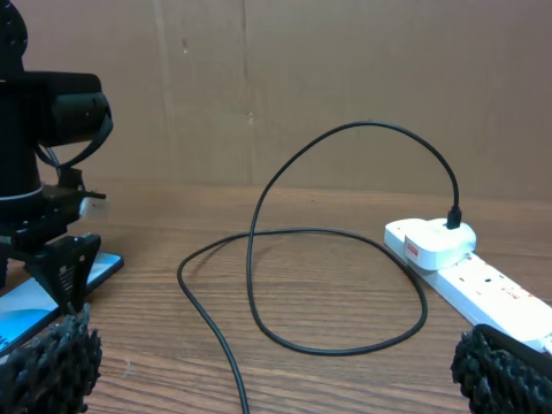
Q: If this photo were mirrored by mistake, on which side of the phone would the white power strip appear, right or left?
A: Left.
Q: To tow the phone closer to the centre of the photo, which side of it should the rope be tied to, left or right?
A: Right.
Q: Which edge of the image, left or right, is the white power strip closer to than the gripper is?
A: Right.
